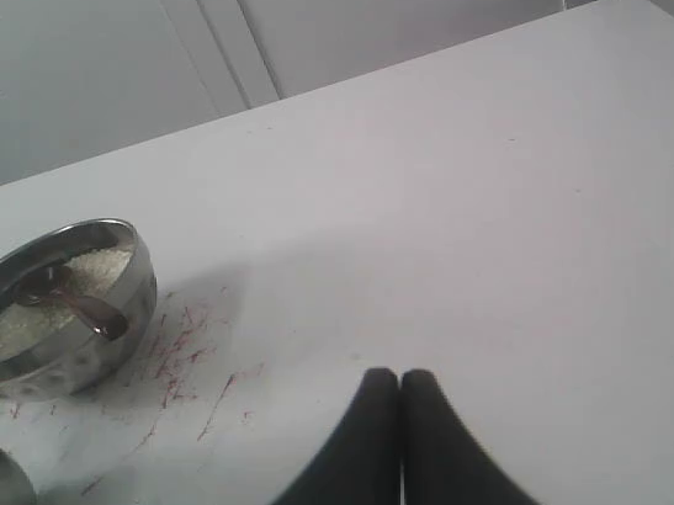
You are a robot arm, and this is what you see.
Q1. How far must the arm move sideways so the gripper is aligned with the spoon @ (75, 303)? No need to be exact. Don't use digits.
A1. one hundred eighty-five millimetres left

